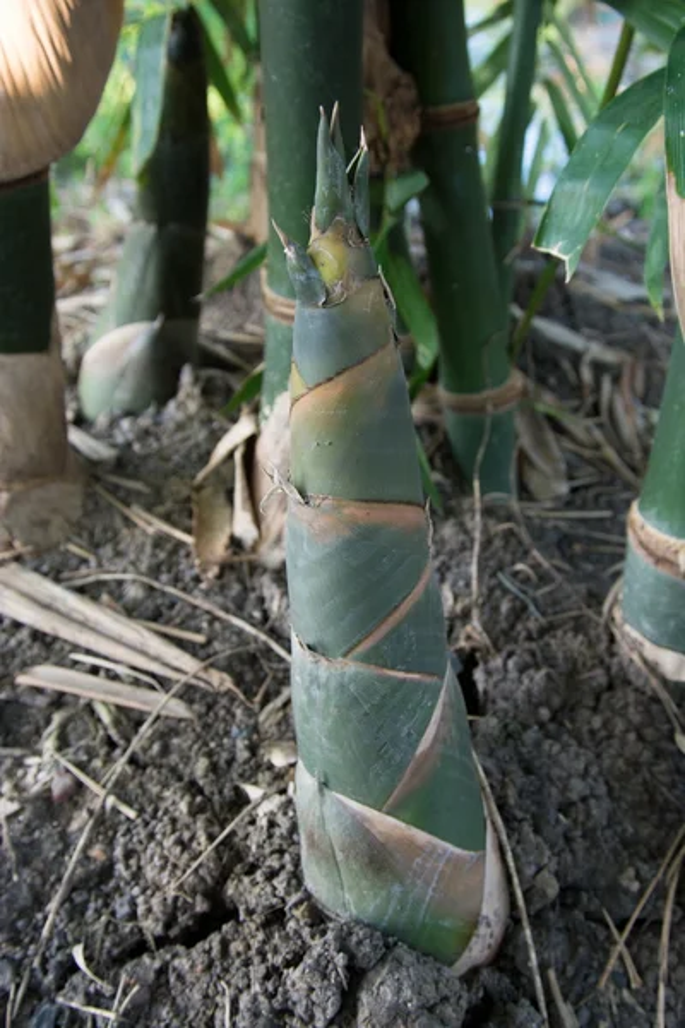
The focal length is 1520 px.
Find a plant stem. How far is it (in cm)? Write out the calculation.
Pixel: (619, 64)
Endpoints: (603, 107), (629, 24)
Size in pixels = sqrt((629 - 603)^2 + (107 - 24)^2) = 87 px
Physical size ≈ 5.5 cm
Depth = focal length * physical size / size in pixels = 1520 * 5.5 / 87 = 96.1 cm
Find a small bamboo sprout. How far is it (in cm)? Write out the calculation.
Pixel: (372, 614)
Endpoints: (324, 120), (420, 950)
Size in pixels = sqrt((420 - 324)^2 + (950 - 120)^2) = 836 px
Physical size ≈ 38.5 cm
Depth = focal length * physical size / size in pixels = 1520 * 38.5 / 836 = 70.0 cm
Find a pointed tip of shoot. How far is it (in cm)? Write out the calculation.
Pixel: (331, 175)
Endpoints: (329, 227), (334, 108)
Size in pixels = sqrt((334 - 329)^2 + (227 - 108)^2) = 119 px
Physical size ≈ 4.8 cm
Depth = focal length * physical size / size in pixels = 1520 * 4.8 / 119 = 61.3 cm
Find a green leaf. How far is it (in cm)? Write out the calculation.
Pixel: (598, 170)
Endpoints: (550, 252), (660, 71)
Size in pixels = sqrt((660 - 550)^2 + (252 - 71)^2) = 212 px
Physical size ≈ 11.0 cm
Depth = focal length * physical size / size in pixels = 1520 * 11.0 / 212 = 78.9 cm
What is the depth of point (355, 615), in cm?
68.7
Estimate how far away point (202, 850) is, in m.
0.836
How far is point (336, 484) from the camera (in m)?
0.663
